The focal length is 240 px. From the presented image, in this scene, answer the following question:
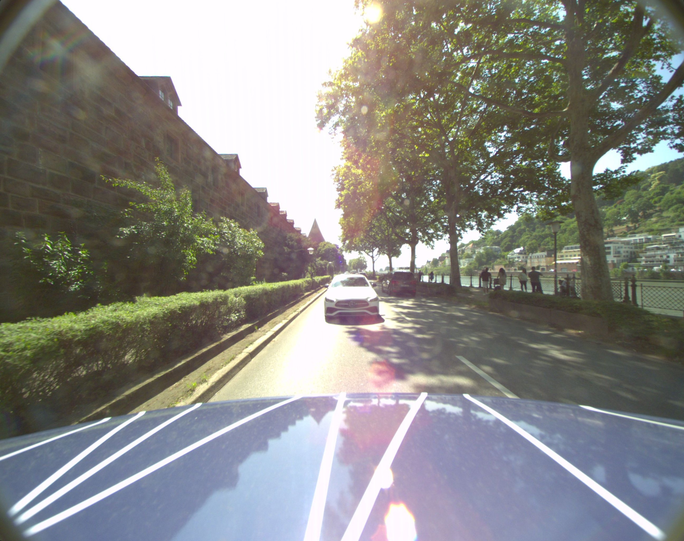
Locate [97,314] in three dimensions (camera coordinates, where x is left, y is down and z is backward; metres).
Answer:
(5.89, 0.99, -5.74)

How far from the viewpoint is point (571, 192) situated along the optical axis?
8.14m

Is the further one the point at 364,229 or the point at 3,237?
the point at 364,229

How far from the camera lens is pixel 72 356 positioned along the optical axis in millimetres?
2148

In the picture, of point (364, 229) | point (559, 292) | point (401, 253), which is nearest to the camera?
point (559, 292)

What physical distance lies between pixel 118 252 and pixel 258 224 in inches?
576

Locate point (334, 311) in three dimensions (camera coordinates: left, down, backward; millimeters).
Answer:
(273, 1179, -7459)

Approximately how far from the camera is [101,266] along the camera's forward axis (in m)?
6.66

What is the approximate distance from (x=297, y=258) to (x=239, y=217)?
38.6 feet

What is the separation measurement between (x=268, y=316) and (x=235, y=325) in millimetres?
2028

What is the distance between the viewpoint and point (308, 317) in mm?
8923

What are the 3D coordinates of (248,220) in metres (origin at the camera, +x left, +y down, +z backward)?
(8.04, -4.43, -20.33)

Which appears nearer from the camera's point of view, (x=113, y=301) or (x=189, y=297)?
(x=113, y=301)

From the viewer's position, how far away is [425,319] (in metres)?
8.28

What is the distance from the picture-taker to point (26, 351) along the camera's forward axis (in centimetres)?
207

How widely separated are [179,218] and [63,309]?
3.80m

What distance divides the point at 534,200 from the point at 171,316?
942 inches

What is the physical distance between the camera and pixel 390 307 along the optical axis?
36.2ft

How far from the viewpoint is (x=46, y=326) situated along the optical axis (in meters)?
6.33

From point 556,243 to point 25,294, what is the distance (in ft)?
57.5

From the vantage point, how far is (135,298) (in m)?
9.18

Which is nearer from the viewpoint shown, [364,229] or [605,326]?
[605,326]

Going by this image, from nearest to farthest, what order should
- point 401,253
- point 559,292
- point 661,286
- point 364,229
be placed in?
point 661,286, point 559,292, point 364,229, point 401,253
